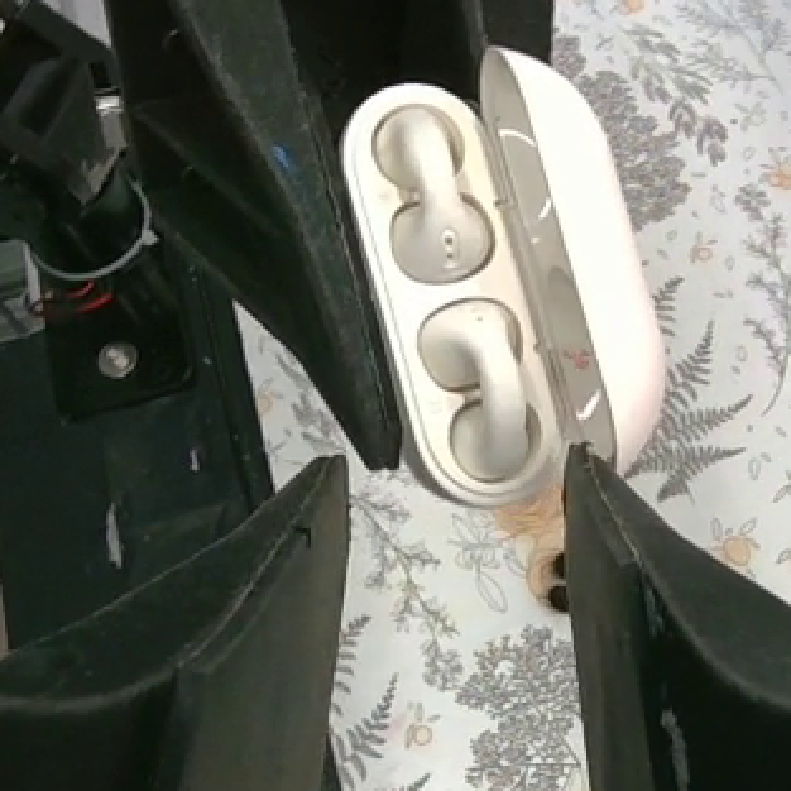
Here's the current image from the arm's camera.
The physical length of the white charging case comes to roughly 61 mm.
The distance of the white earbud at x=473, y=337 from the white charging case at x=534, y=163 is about 27 mm.
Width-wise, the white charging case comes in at 39 mm.
